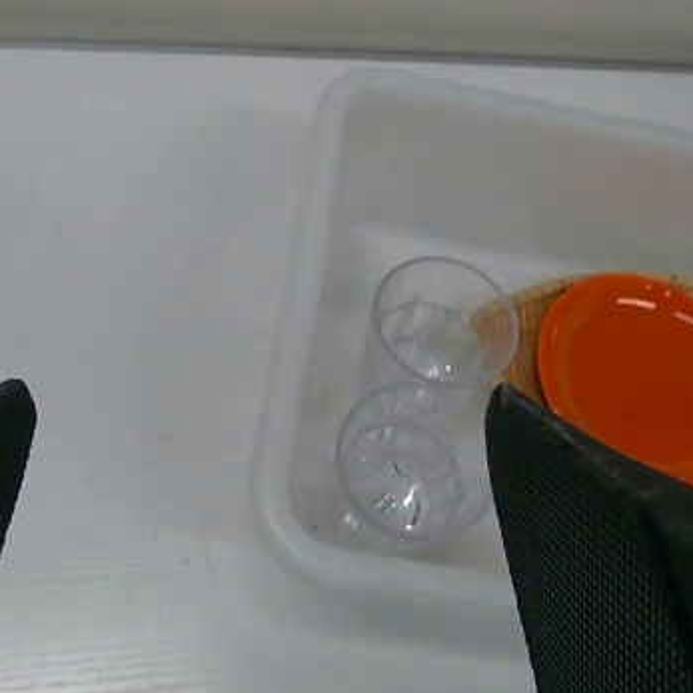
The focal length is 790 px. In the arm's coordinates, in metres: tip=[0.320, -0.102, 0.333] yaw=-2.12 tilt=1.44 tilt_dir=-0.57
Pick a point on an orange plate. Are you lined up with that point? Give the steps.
Orange plate: at (638, 362)
Where the gripper would land if it went straight down: (194, 649)
Offset right in the picture ≈ 0.275 m
Offset up in the picture ≈ 0.175 m
Picture right, in the arm's axes = (cos(yaw), sin(yaw)) = (cos(-2.12), sin(-2.12)) = (-0.522, -0.853)
Picture up, in the arm's axes = (-sin(yaw), cos(yaw)) = (0.853, -0.522)
Move = offset right × picture right + offset up × picture up = 0.275 × (-0.522, -0.853) + 0.175 × (0.853, -0.522) = (0.006, -0.326) m
Goal = tip + move = (0.320, -0.102) + (0.006, -0.326) = (0.326, -0.428) m
Distance to move = √(0.006² + (-0.326)²) = 0.326 m
Lined up (within 0.02 m)? 0.326 ≥ 0.02, so no
